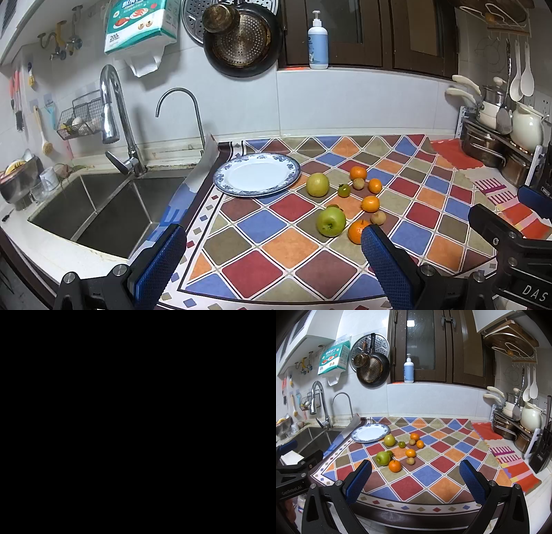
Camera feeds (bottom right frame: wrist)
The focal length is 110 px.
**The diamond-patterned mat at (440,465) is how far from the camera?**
~34.6 centimeters

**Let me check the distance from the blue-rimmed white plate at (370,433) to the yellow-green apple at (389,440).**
~18.5 centimeters

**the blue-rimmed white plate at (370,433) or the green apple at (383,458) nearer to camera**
The green apple

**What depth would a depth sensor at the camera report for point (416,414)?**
~66.8 centimeters

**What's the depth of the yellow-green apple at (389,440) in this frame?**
~43.1 centimeters

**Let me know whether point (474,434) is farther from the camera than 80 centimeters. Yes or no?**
No

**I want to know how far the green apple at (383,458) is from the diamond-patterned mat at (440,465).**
~19.2 centimeters

